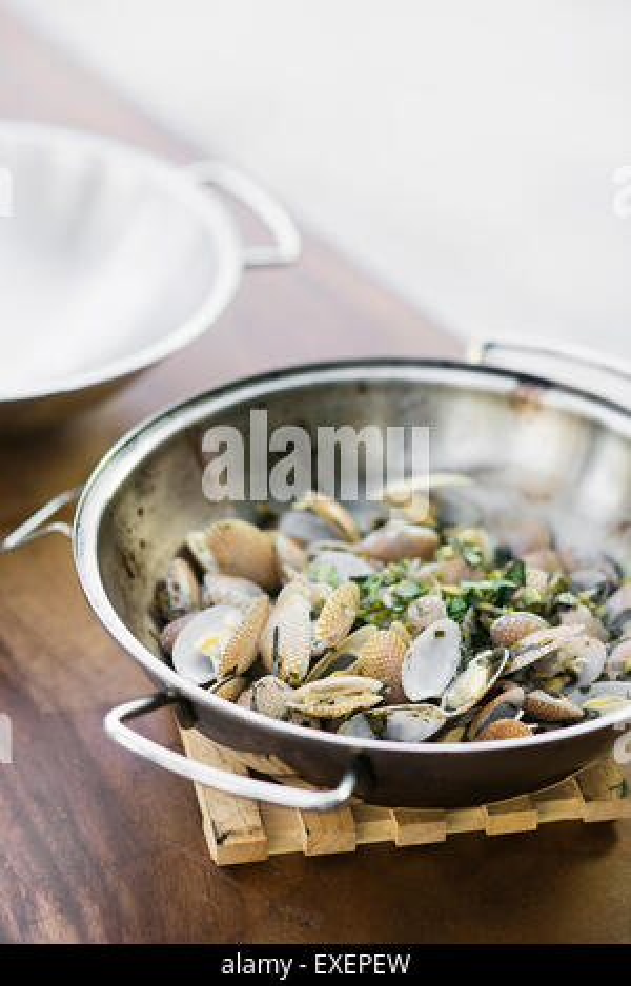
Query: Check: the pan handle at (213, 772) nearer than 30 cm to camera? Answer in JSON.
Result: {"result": false}
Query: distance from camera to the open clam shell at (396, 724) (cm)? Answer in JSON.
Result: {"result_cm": 66.9}
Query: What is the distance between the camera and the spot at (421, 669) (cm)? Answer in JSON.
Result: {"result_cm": 69.2}
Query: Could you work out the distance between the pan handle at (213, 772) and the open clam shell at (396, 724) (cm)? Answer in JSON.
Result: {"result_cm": 9.5}
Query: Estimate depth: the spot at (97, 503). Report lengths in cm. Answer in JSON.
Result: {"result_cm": 72.8}
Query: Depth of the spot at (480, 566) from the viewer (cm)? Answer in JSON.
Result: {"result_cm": 78.2}
